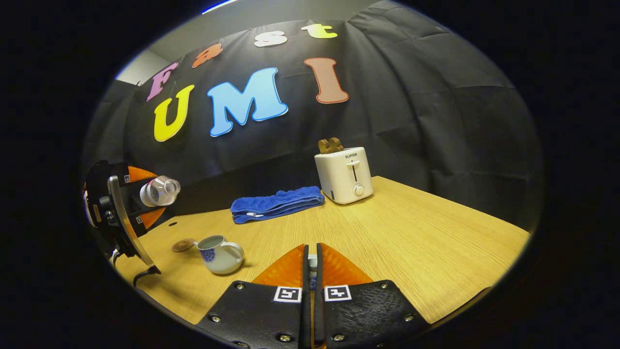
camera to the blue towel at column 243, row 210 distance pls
roughly 50.1 centimeters
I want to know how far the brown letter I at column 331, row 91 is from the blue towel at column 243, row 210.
roughly 70.2 centimeters
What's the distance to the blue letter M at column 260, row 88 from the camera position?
roughly 58.6 centimeters
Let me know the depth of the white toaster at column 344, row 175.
roughly 43.0 centimeters
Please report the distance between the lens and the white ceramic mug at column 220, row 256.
roughly 18.6 centimeters
